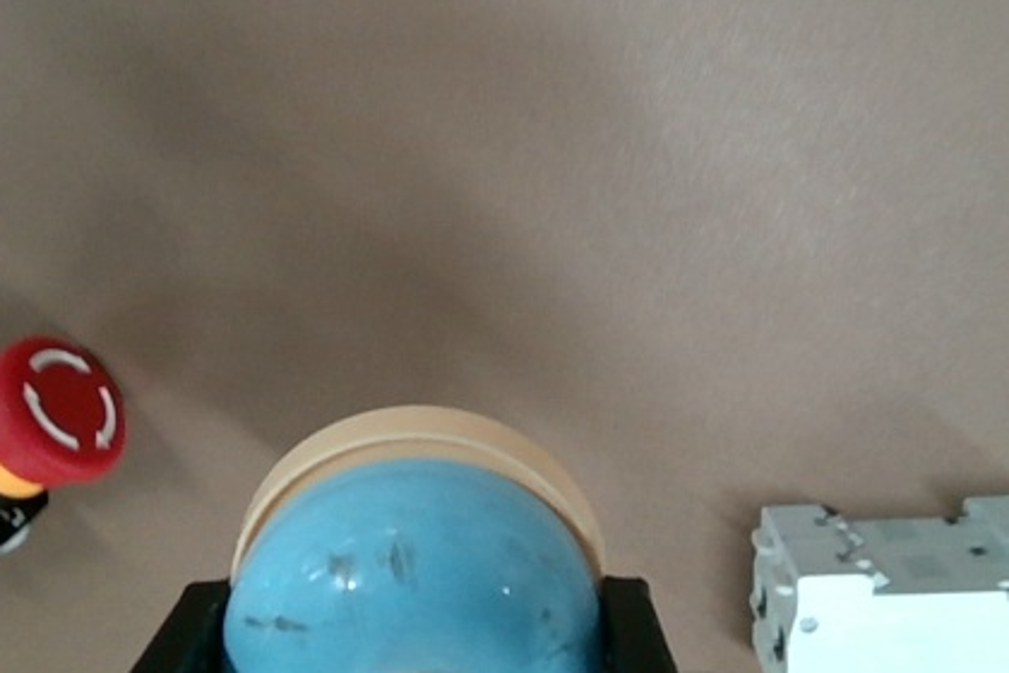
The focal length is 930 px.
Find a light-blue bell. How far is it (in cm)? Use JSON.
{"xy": [421, 602], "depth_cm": 12.6}
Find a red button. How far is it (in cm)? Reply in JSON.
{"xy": [1, 445], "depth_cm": 21.2}
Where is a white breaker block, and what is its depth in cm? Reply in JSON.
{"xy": [938, 628], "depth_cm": 21.1}
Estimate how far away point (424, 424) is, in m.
0.152
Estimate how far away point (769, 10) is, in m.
0.213
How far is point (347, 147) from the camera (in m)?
0.225
